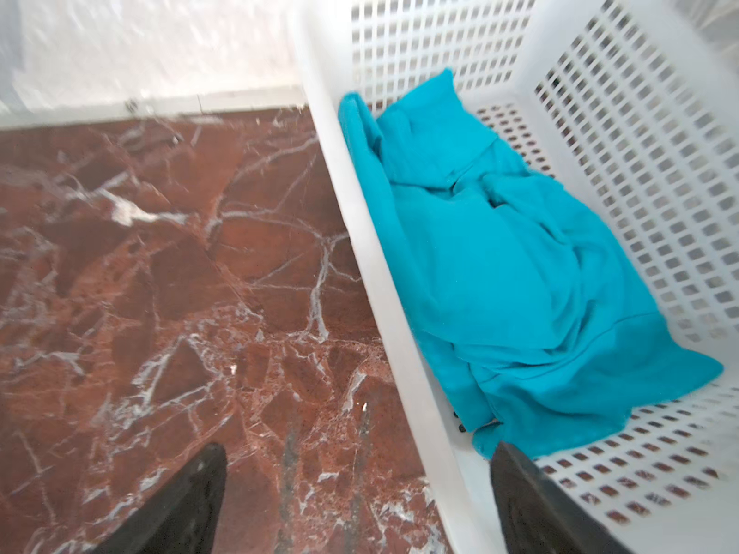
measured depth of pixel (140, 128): 296 millimeters
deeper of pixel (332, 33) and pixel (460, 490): Pixel (332, 33)
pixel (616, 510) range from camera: 145 millimeters
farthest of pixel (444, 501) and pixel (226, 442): Pixel (226, 442)
